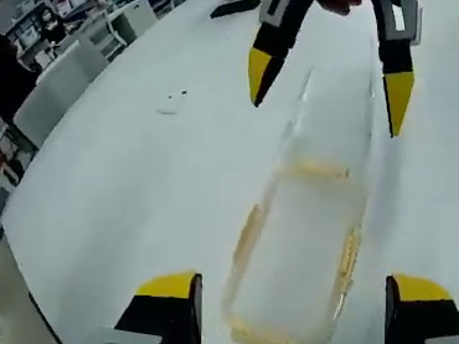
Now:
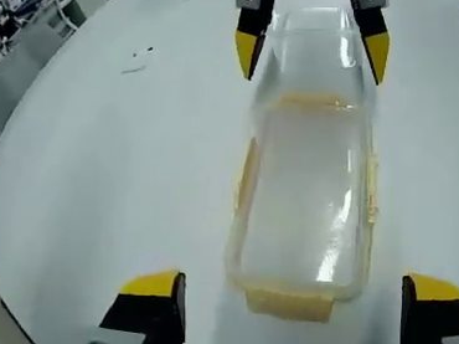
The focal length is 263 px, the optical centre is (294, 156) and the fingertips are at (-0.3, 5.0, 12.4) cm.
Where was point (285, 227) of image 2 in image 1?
[273, 284]
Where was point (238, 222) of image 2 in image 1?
[236, 273]
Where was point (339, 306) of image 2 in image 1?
out of view
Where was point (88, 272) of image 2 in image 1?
[111, 280]
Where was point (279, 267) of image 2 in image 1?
[264, 315]
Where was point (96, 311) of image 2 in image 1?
[113, 312]
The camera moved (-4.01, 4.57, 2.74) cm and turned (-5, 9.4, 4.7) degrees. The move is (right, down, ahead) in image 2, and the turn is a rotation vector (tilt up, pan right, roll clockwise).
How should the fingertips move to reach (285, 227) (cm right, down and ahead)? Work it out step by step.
In image 1: (273, 284)
Lens distortion: large, but it has little effect on this depth
With the camera's turn undone = (273, 284) rotated by (5, -9.4, -4.7) degrees = (240, 262)
Shift in x = 240 − 285 = -45 px
Pixels from centre = 240 − 294 = -54 px
Depth = (focal length × move right − pixels from centre × move ahead) ÷ shift = (263 × (-4.01) − (-54) × 2.74) ÷ (-45) = (-1054.63 − (-147.96)) ÷ (-45) = -906.67 ÷ (-45) = 20.1 cm
Right of the camera ≈ -0.7 cm
Down from the camera ≈ 5.6 cm
From the fingertips = (right, down, depth) − fingertips = (-0.7, 5.6, 20.1) − (-0.3, 5.0, 12.4) = (-0.4, 0.6, 7.7) cm
Would closing now pinch that exact spot? no
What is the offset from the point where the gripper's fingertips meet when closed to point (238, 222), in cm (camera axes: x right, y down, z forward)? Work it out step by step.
In image 1: (236, 273)
Lens distortion: large, but it has little effect on this depth
With the camera's turn undone = (236, 273) rotated by (5, -9.4, -4.7) degrees = (201, 257)
Shift in x = 201 − 238 = -37 px
Pixels from centre = 201 − 294 = -93 px
Depth = (focal length × move right − pixels from centre × move ahead) ÷ shift = (263 × (-4.01) − (-93) × 2.74) ÷ (-37) = (-1054.63 − (-254.82)) ÷ (-37) = -799.81 ÷ (-37) = 21.6 cm
Right of the camera ≈ -4.7 cm
Down from the camera ≈ 5.7 cm
From the fingertips = (right, down, depth) − fingertips = (-4.7, 5.7, 21.6) − (-0.3, 5.0, 12.4) = (-4.4, 0.7, 9.2) cm
Would closing now pinch that exact spot? no
